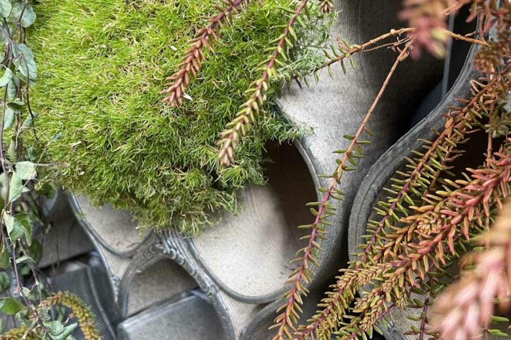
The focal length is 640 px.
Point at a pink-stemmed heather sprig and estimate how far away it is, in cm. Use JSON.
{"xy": [321, 221], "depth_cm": 45.8}
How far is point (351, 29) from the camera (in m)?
0.575
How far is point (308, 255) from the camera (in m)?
0.448
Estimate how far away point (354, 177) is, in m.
0.558
